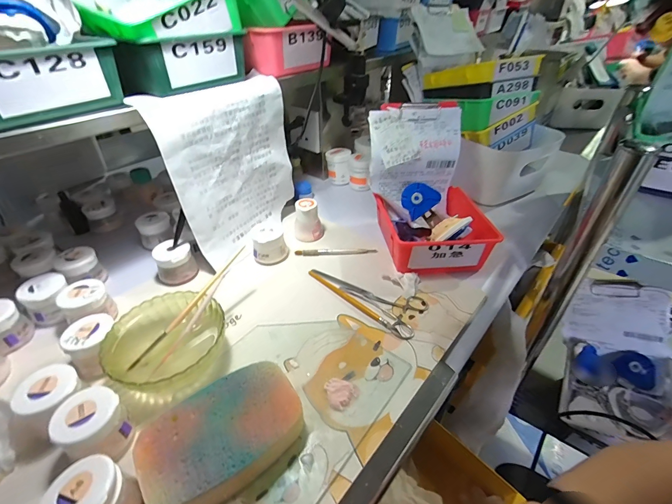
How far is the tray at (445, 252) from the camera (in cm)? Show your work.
Edge pixels: (381, 232), (500, 232)
True span parallel to the image plane: about 19.4 cm
Span in the image = 500 - 381 = 119 px
Focal length: about 330 px
Depth = focal length * true span / span in the image = 330 * 19.4 / 119 = 53.8 cm
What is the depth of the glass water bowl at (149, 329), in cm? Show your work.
Edge pixels: (103, 369), (223, 310)
True span parallel to the image plane: about 14.9 cm
Span in the image = sqrt((223 - 103)^2 + (369 - 310)^2) = 134 px
Depth = focal length * true span / span in the image = 330 * 14.9 / 134 = 36.7 cm
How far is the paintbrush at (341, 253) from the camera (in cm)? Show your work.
Edge pixels: (294, 254), (377, 250)
True span parallel to the image plane: about 13.5 cm
Span in the image = sqrt((377 - 294)^2 + (254 - 250)^2) = 83 px
Depth = focal length * true span / span in the image = 330 * 13.5 / 83 = 53.7 cm
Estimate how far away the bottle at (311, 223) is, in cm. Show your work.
Edge pixels: (308, 197), (308, 242)
True span parallel to the image plane: about 7.7 cm
Span in the image = 242 - 197 = 45 px
Depth = focal length * true span / span in the image = 330 * 7.7 / 45 = 56.5 cm
